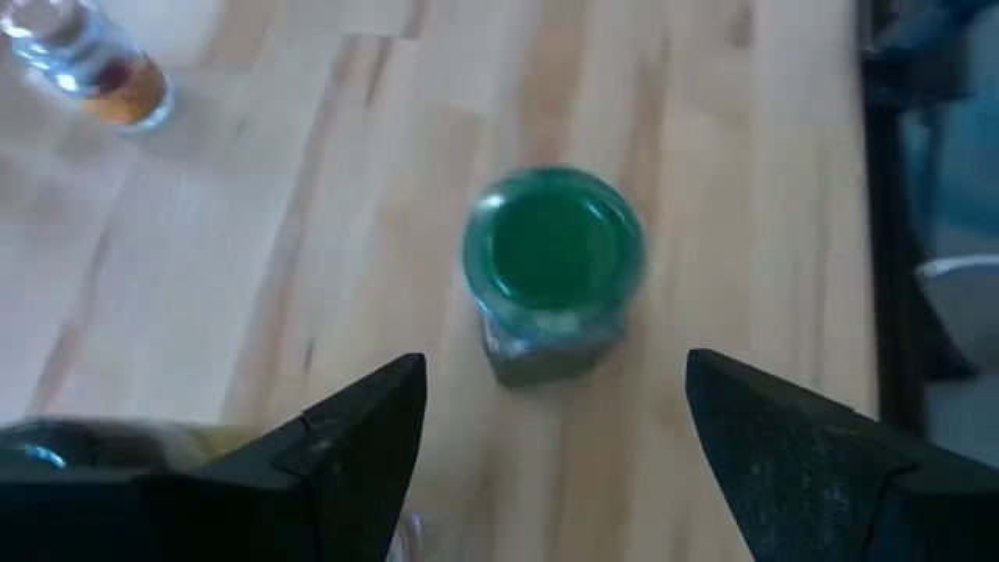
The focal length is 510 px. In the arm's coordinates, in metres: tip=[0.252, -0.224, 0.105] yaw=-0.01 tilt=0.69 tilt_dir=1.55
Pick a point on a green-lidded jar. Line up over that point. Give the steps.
Green-lidded jar: pixel (553, 255)
Where the gripper would land: (526, 418)
Error right in the picture ~ 0.003 m
Error up in the picture ~ 0.029 m
Picture right, in the arm's axes = (cos(yaw), sin(yaw)) = (cos(-0.01), sin(-0.01)) = (1.000, -0.010)
Picture up, in the arm's axes = (-sin(yaw), cos(yaw)) = (0.010, 1.000)
Move = error right * picture right + error up * picture up = 0.003 * (1.000, -0.010) + 0.029 * (0.010, 1.000) = (0.003, 0.029) m
Goal = tip + move = (0.252, -0.224) + (0.003, 0.029) = (0.255, -0.195) m
Length of the move = sqrt(0.003**2 + 0.029**2) = 0.029 m
Lined up already (within 0.02 m)? 0.029 >= 0.02, so no
